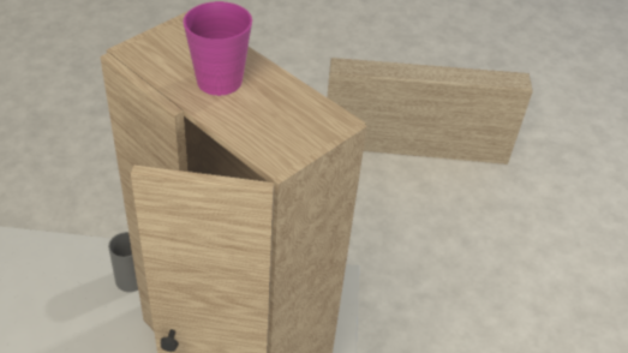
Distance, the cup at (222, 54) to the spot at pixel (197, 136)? about 0.377 m
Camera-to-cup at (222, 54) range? about 0.922 m
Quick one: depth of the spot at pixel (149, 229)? about 0.940 m
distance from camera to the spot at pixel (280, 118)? about 0.955 m
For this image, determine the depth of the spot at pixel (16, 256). about 1.570 m
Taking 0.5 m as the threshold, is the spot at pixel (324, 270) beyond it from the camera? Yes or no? yes
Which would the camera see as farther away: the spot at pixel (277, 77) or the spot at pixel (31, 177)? the spot at pixel (31, 177)
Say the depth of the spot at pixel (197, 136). about 1.279 m
